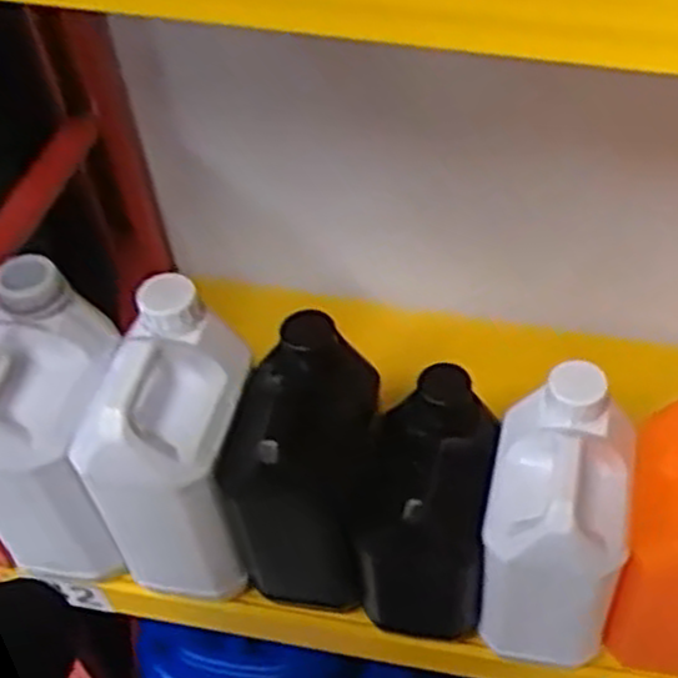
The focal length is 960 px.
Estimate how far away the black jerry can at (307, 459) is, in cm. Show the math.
Edge pixels: (309, 309), (282, 602)
Real size ~ 23.6 cm
Size in the image = sqrt((309 - 282)**2 + (602 - 309)**2) = 294 px
Distance = focal length * real size / size in the image = 960 * 23.6 / 294 = 77.1 cm
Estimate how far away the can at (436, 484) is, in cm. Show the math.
Edge pixels: (441, 363), (411, 636)
Real size ~ 22.2 cm
Size in the image = sqrt((441 - 411)**2 + (636 - 363)**2) = 275 px
Distance = focal length * real size / size in the image = 960 * 22.2 / 275 = 77.5 cm
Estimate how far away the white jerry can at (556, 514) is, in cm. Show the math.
Edge pixels: (567, 361), (546, 664)
Real size ~ 23.8 cm
Size in the image = sqrt((567 - 546)**2 + (664 - 361)**2) = 304 px
Distance = focal length * real size / size in the image = 960 * 23.8 / 304 = 75.2 cm
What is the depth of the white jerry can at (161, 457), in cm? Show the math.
Edge pixels: (163, 274), (157, 591)
Real size ~ 25.7 cm
Size in the image = sqrt((163 - 157)**2 + (591 - 274)**2) = 317 px
Distance = focal length * real size / size in the image = 960 * 25.7 / 317 = 77.8 cm
